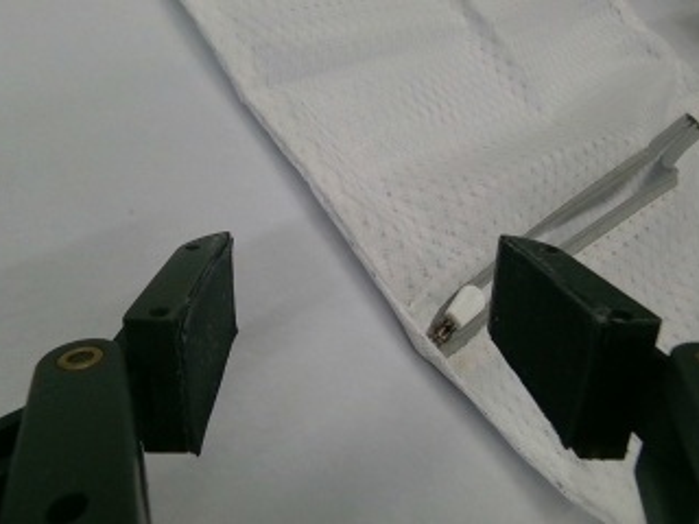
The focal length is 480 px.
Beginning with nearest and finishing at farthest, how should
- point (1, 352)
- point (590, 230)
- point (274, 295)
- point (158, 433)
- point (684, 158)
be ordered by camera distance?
point (158, 433), point (1, 352), point (274, 295), point (590, 230), point (684, 158)

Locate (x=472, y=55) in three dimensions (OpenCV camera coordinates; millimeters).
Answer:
(60, -102, 238)

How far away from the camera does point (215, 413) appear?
132mm

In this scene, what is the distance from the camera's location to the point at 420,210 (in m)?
0.186

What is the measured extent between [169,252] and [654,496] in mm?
131

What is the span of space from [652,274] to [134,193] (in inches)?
8.70

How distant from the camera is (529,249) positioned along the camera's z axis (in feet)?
0.317

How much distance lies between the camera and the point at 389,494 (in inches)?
5.59

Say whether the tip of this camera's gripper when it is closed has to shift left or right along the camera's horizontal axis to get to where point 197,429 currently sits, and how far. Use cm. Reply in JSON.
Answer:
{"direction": "left", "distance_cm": 2.7}

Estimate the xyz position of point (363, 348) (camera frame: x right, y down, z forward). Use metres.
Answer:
(0.004, 0.028, 0.158)

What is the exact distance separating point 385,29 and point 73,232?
16.3cm

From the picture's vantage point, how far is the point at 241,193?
0.163m

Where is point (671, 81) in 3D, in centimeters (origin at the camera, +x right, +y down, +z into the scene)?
(19.4, -10.9, 29.9)

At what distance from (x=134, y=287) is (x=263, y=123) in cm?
7.8

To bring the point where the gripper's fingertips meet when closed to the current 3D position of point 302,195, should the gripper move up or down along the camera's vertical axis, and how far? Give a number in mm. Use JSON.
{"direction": "up", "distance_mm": 26}

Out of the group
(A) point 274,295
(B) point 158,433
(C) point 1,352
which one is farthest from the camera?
(A) point 274,295

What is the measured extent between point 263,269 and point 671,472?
0.117m

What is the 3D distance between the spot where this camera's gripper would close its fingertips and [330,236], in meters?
0.059

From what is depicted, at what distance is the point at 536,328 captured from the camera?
0.297ft

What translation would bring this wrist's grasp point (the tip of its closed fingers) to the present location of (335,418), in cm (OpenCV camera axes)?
(-0.7, 4.6, 3.3)

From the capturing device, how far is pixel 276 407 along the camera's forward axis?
13.9cm

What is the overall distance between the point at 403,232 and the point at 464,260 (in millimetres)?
26

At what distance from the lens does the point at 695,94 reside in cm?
30.3

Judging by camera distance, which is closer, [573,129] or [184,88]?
[184,88]

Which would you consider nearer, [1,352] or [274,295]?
[1,352]

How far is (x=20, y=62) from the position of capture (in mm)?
151

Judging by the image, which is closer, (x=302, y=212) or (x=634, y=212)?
(x=302, y=212)
